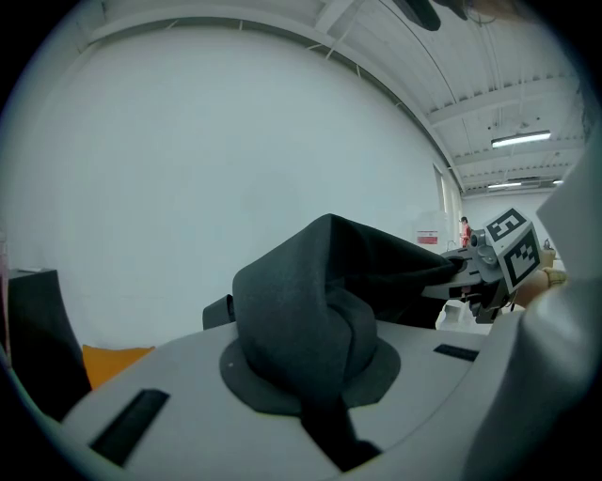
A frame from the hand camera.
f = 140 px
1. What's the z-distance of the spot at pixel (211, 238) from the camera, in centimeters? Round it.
45 centimeters.
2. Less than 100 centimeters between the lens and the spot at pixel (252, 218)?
Yes.
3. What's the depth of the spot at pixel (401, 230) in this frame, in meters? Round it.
0.94 meters.
